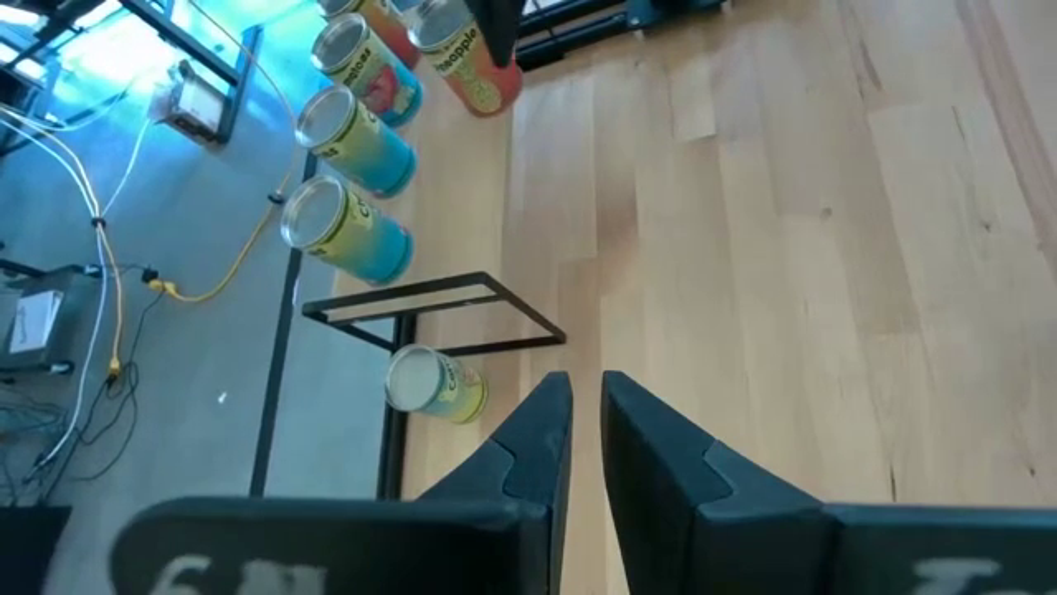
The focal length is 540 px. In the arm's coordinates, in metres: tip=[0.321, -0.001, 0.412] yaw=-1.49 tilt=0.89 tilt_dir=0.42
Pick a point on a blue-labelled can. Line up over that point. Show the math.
Blue-labelled can: at (342, 133)
Going straight down, the gripper lands at: (737, 532)
Error right in the image ~ -0.264 m
Error up in the image ~ 0.324 m
Image right, in the arm's axes = (cos(yaw), sin(yaw)) = (cos(-1.49), sin(-1.49)) = (0.081, -0.997)
Image up, in the arm's axes = (-sin(yaw), cos(yaw)) = (0.997, 0.081)
Move = error right * image right + error up * image up = -0.264 * (0.081, -0.997) + 0.324 * (0.997, 0.081) = (0.302, 0.289) m
Goal = tip + move = (0.321, -0.001) + (0.302, 0.289) = (0.623, 0.288) m
Length of the move = sqrt(0.302**2 + 0.289**2) = 0.418 m
Lined up to begin with (within 0.02 m)? 0.418 >= 0.02, so no
